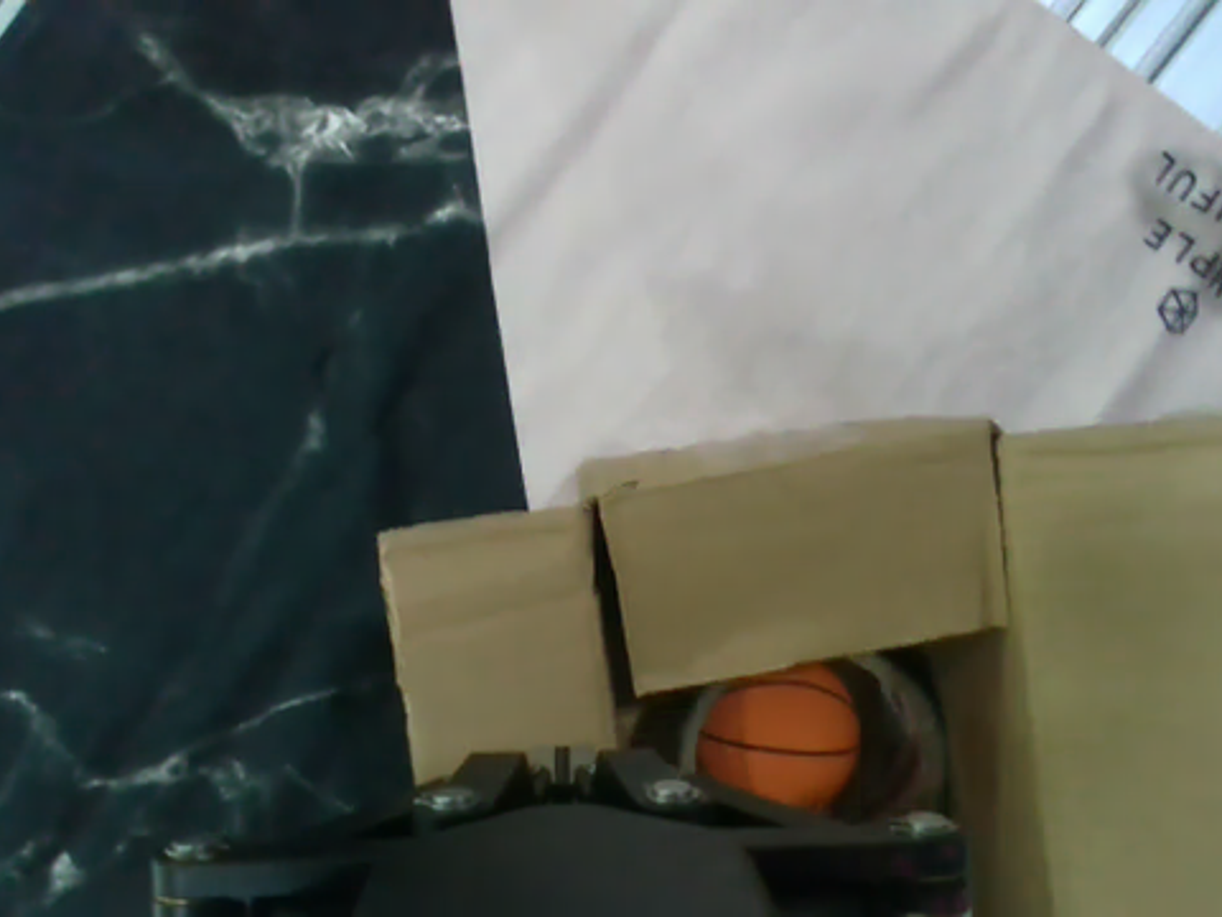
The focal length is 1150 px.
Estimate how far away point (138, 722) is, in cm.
43.7
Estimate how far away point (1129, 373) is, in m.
0.441
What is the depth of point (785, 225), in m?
0.438
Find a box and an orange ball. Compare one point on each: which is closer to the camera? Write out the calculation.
Box: at (1047, 556), depth ≈ 29.6 cm
Orange ball: at (775, 750), depth ≈ 38.2 cm
Compare the depths: 29.6 < 38.2
Answer: box
